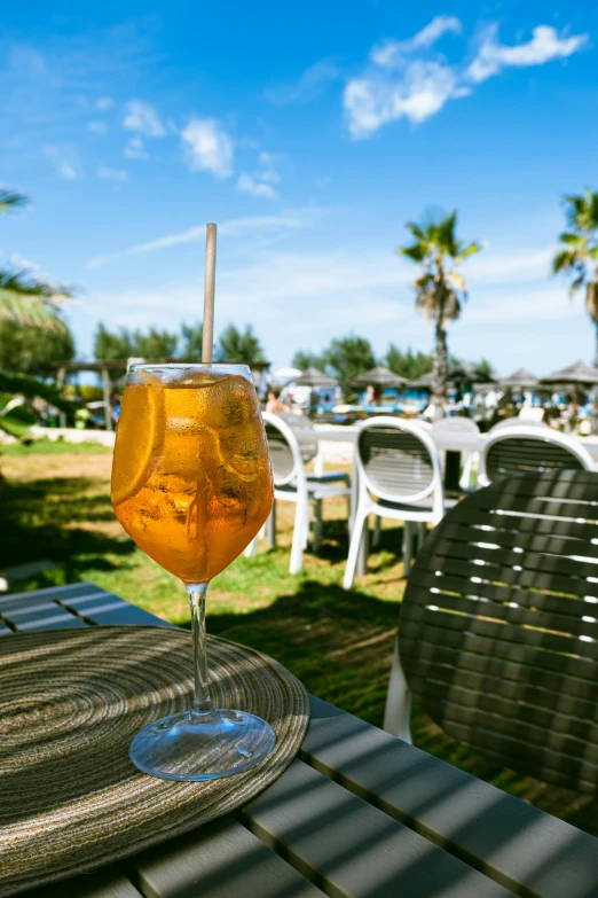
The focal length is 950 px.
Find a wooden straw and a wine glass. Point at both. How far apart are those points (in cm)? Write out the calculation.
Wooden straw: pixel (209, 295), depth: about 50.2 cm
Wine glass: pixel (194, 532), depth: about 50.0 cm
Difference across the image: about 12.6 cm
Depth difference = 50.2 - 50.0 = 0.2 cm
Straight-line distance = sqrt(difference across the image^2 + depth difference^2) = sqrt(12.6^2 + 0.2^2) = 12.6 cm
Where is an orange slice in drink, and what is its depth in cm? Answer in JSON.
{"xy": [136, 439], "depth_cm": 50.8}
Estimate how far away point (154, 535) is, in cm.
50.6
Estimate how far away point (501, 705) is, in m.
0.645
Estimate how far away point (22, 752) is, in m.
0.494
